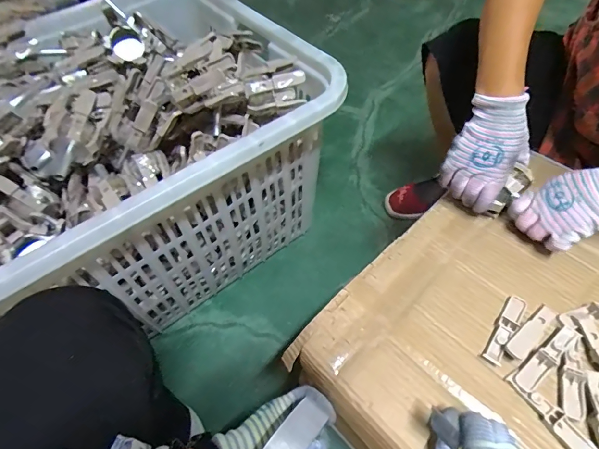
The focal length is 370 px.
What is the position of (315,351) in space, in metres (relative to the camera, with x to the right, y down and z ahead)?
(0.019, 0.151, 0.442)

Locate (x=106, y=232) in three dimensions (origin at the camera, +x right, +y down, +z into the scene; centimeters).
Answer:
(-22.5, 1.0, 43.5)

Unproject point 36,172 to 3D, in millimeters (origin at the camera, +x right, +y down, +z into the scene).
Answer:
(-418, -82, 595)

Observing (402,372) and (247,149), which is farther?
(247,149)

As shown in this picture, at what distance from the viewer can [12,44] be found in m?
0.67

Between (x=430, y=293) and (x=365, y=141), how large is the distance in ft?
2.25

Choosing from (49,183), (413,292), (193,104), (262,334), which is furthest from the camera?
(262,334)

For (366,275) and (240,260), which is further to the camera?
(240,260)

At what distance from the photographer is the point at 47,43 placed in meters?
0.74

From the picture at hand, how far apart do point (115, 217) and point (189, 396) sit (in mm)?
438

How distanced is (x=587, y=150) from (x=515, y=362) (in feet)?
1.47

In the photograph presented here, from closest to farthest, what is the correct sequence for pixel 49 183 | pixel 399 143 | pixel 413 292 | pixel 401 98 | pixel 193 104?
pixel 413 292
pixel 193 104
pixel 49 183
pixel 399 143
pixel 401 98

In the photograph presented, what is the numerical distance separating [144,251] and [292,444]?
344 millimetres

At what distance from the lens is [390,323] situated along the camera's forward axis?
46.2 cm

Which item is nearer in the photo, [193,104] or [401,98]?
[193,104]

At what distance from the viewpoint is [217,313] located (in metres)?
0.79

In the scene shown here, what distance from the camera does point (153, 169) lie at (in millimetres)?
617

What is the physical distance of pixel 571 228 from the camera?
0.46m

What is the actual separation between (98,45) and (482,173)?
2.220 feet

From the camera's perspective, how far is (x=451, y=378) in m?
0.42

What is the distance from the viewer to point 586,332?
1.425 ft

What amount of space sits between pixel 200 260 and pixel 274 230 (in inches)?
7.01

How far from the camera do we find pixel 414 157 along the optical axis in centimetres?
105.5
